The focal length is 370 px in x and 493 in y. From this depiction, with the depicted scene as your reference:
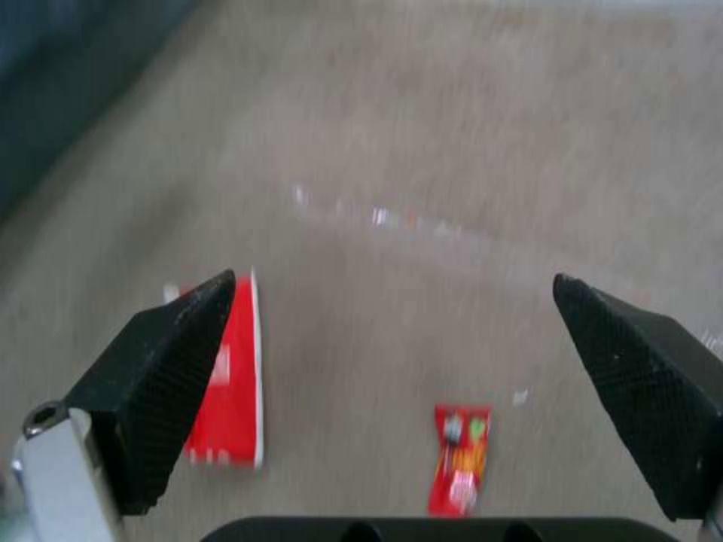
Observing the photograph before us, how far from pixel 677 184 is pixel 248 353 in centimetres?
49.9

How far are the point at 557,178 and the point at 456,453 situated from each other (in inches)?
11.26

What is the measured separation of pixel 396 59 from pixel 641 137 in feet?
1.140

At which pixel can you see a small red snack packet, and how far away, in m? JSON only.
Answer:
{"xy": [460, 470], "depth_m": 0.308}

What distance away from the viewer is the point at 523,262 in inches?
15.53

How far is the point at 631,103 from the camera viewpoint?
1.594ft

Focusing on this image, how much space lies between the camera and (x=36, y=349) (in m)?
0.414

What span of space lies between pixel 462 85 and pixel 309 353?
0.375 metres

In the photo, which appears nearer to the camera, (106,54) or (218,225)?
(218,225)

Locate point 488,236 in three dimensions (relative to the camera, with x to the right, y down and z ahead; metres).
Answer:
(0.142, -0.030, 0.414)

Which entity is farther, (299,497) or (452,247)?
(452,247)

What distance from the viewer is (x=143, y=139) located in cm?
55.9

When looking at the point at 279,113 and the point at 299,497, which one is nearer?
the point at 299,497

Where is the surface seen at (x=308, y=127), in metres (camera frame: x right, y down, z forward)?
(-0.079, -0.157, 0.529)

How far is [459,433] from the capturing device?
318 mm

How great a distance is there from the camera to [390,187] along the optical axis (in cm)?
46.2

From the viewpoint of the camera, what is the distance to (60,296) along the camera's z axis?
1.462ft

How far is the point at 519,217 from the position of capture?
1.383ft
